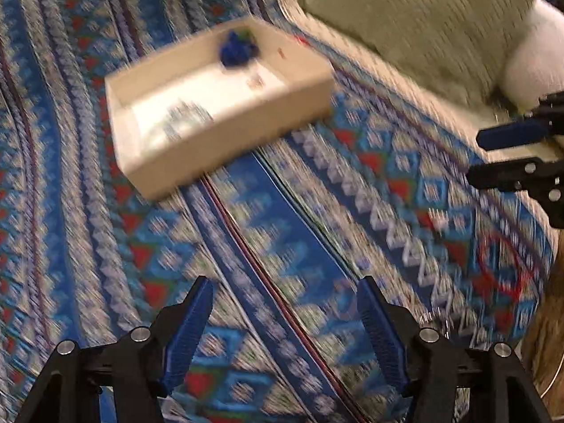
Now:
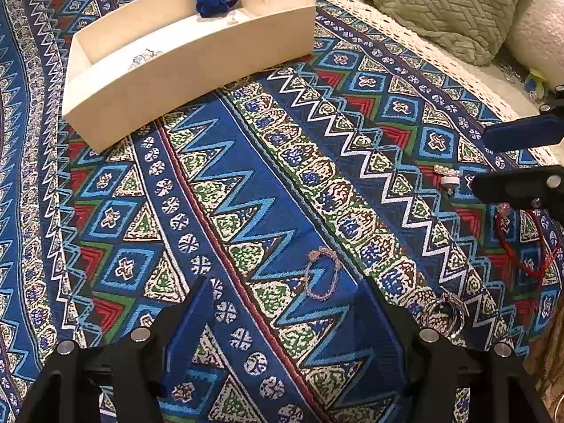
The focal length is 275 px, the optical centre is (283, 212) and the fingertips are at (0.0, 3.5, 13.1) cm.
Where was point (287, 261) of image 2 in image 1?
[319, 290]
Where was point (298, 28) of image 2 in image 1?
[318, 94]
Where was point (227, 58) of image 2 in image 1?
[260, 123]
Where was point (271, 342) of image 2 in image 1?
[310, 351]
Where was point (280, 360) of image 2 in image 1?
[317, 363]
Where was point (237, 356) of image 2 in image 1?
[286, 363]
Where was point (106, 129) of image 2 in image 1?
[157, 180]
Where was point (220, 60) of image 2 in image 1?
[255, 125]
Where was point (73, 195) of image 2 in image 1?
[129, 237]
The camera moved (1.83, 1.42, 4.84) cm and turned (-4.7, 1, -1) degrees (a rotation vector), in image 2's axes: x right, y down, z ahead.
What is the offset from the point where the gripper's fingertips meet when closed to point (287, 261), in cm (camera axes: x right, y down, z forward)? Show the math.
In image 1: (319, 290)
Lens distortion: too large to triangulate
Depth ≈ 13.6 cm
Right of the camera = (x - centre x) · depth / focal length = (287 - 283) · 13.6 / 275 = 0.2 cm
Down from the camera = (y - centre y) · depth / focal length = (261 - 212) · 13.6 / 275 = 2.4 cm
From the fingertips = (right, down, depth) - fingertips = (0.2, 2.4, 13.6) - (0.0, 3.5, 13.1) = (0.2, -1.1, 0.5) cm
Is that point where the fingertips would close? maybe
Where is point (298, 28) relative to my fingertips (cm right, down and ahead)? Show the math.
In image 1: (318, 94)
Lens distortion: too large to triangulate
Depth ≈ 17.8 cm
Right of the camera ≈ 1.2 cm
Down from the camera ≈ -14.3 cm
From the fingertips = (right, down, depth) - fingertips = (1.2, -14.3, 17.8) - (0.0, 3.5, 13.1) = (1.2, -17.8, 4.7) cm
Is that point where the fingertips would close? no
